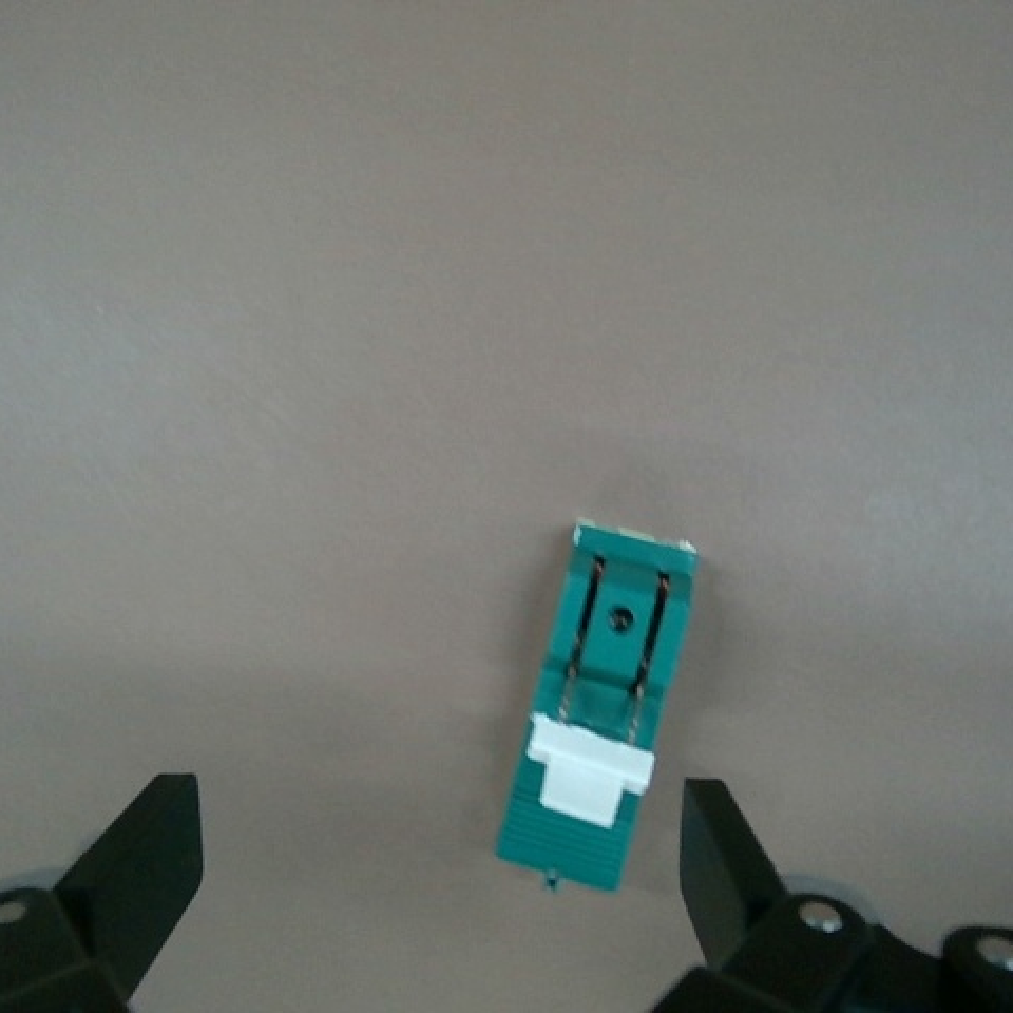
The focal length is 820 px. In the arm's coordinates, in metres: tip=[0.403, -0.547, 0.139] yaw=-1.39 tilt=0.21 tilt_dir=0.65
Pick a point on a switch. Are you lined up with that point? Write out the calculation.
Switch: at (600, 708)
Going straight down, the gripper lands at: (504, 718)
Offset right in the image ~ 0.035 m
Offset up in the image ~ 0.010 m
Image right, in the arm's axes = (cos(yaw), sin(yaw)) = (cos(-1.39), sin(-1.39)) = (0.180, -0.984)
Image up, in the arm's axes = (-sin(yaw), cos(yaw)) = (0.984, 0.180)
Move = offset right * image right + offset up * image up = 0.035 * (0.180, -0.984) + 0.010 * (0.984, 0.180) = (0.016, -0.033) m
New position = tip + move = (0.403, -0.547) + (0.016, -0.033) = (0.419, -0.580) m
Length of the move = sqrt(0.016**2 + (-0.033)**2) = 0.037 m
Lined up (within 0.02 m)? 0.037 >= 0.02, so no
